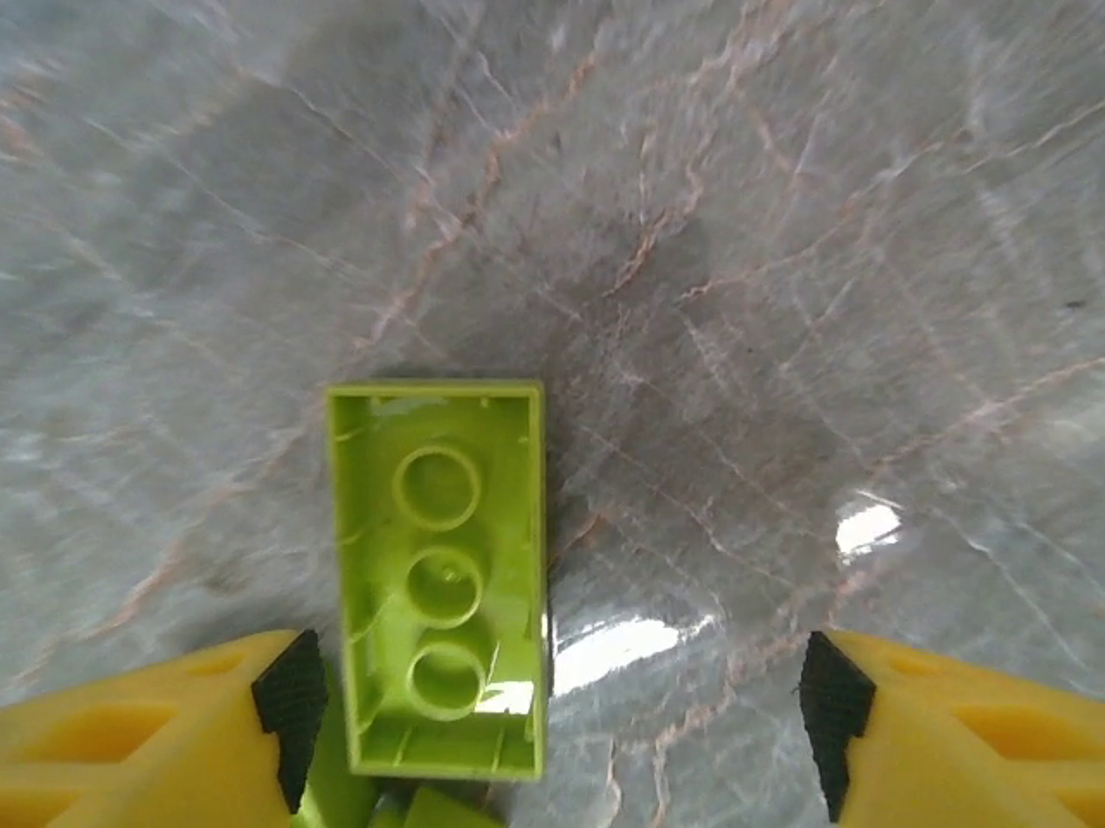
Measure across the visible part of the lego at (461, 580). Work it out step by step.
Real size ≈ 3.2 cm
Edge pixels: (342, 582), (543, 579)
Size in pixels = √((543 − 342)² + (582 − 579)²) = 201 px
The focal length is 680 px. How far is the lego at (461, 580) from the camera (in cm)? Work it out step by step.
Distance from the camera = focal length × real size ÷ size in pixels = 680 × 3.2 ÷ 201 = 10.8 cm
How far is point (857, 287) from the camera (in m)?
0.104
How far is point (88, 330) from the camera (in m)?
0.114
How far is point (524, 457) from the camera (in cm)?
10.3
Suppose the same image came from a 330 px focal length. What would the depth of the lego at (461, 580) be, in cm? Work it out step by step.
Distance from the camera = focal length × real size ÷ size in pixels = 330 × 3.2 ÷ 201 = 5.3 cm
